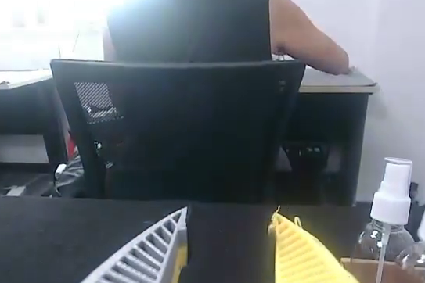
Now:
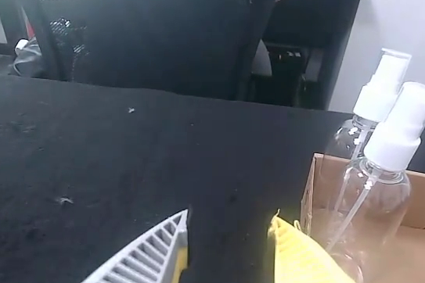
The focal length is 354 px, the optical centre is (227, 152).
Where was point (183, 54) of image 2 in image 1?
[208, 160]
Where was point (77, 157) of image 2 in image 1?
hidden
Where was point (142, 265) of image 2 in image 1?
on the gripper
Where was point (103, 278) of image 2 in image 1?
on the gripper
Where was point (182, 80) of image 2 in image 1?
[209, 183]
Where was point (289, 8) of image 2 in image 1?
[303, 111]
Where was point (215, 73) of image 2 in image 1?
[239, 175]
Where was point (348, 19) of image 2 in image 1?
[360, 114]
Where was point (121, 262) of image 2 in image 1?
on the gripper
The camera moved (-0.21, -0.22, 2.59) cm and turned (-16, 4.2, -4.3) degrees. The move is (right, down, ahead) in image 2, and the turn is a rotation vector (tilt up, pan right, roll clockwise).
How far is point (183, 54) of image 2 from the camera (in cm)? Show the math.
Match in image 1: (208, 160)
Lens distortion: small
With the camera's turn undone = (208, 160) rotated by (16, -4.2, 4.3) degrees = (184, 56)
Shift in y = 56 - 54 = 2 px, too small to triangulate
Depth ≈ 68.3 cm
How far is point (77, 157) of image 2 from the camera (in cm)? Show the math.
Match in image 1: hidden, so can't triangulate
Depth ≈ 32.8 cm
